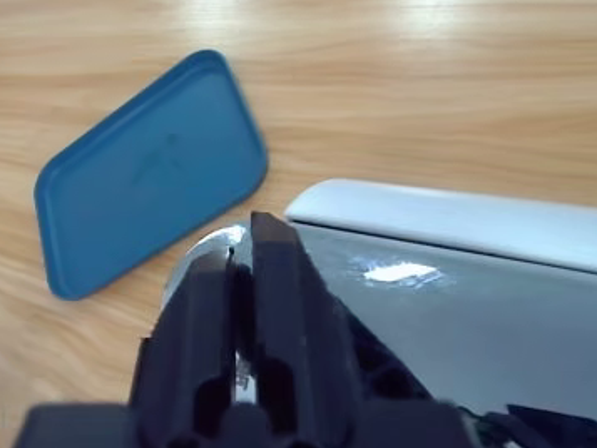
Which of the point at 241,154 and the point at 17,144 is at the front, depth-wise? The point at 241,154.
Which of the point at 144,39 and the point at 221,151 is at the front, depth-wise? The point at 221,151.
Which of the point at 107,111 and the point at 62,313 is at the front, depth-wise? The point at 62,313.
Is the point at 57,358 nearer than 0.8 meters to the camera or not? Yes.
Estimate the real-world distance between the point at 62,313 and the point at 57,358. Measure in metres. Roughly 0.040 meters.
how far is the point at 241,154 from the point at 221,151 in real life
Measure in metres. Roughly 0.020 meters.
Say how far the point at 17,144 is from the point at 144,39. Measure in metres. Roughly 0.177 meters.
